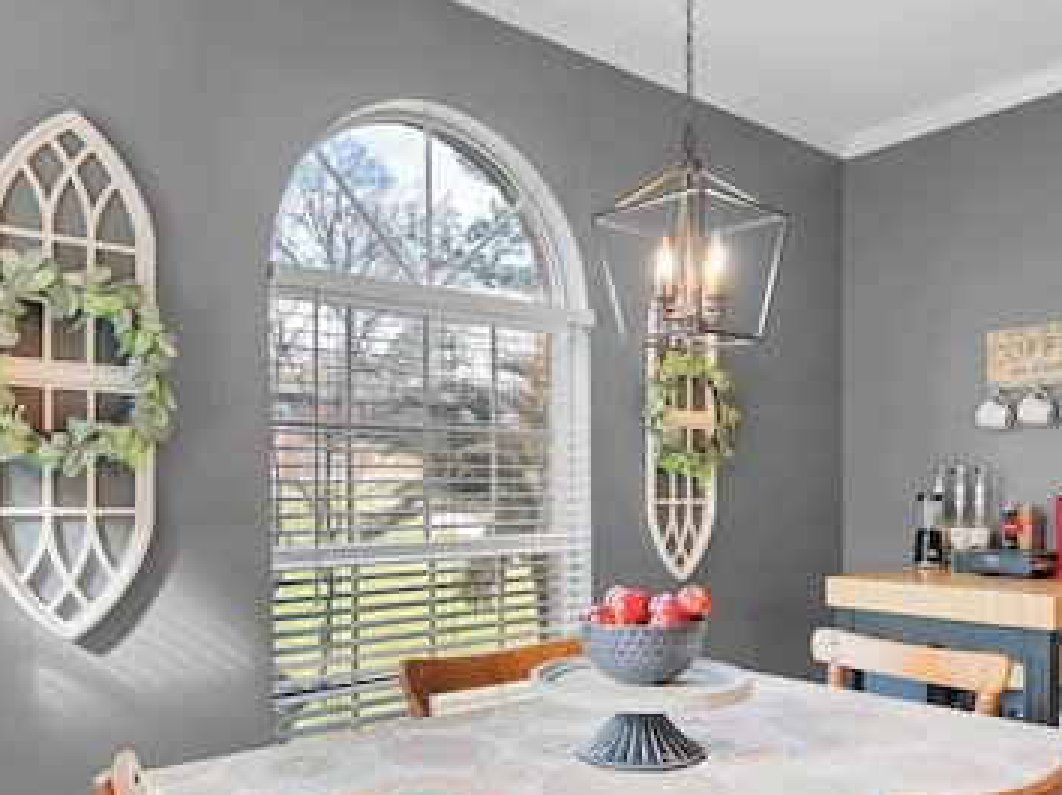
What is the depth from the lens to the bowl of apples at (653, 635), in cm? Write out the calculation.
Opposite edges: (579, 635), (704, 635)
True span parallel to the image plane ~ 20.3 cm
Span in the image = 704 - 579 = 125 px
Focal length ~ 980 px
Distance = focal length * true span / span in the image = 980 * 20.3 / 125 = 159.2 cm
